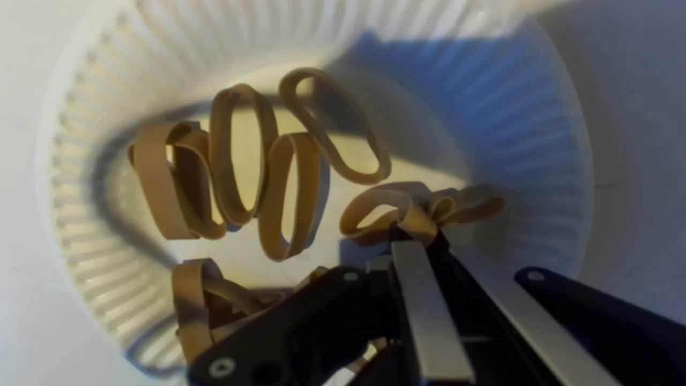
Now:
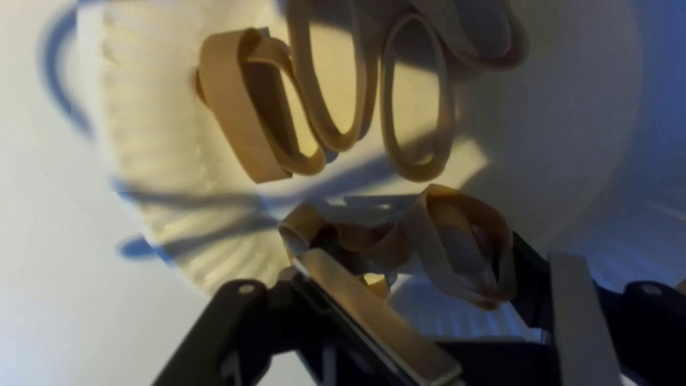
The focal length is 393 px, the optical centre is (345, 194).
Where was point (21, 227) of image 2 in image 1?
out of view
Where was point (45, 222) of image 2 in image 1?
out of view
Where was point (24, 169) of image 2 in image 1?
out of view
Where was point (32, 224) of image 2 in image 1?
out of view
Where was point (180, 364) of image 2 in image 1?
on the gripper
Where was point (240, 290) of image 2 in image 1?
on the gripper
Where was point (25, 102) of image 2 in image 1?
out of view
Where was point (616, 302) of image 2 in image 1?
on the gripper
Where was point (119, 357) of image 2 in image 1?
out of view
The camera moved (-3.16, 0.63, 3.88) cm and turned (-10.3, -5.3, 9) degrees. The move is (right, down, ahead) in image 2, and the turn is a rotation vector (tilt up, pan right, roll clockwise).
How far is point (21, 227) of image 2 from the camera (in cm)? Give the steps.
Match in image 1: out of view, so can't triangulate
Estimated depth ≈ 17.2 cm
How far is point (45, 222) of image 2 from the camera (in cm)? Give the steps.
Match in image 1: out of view, so can't triangulate
Estimated depth ≈ 17.0 cm
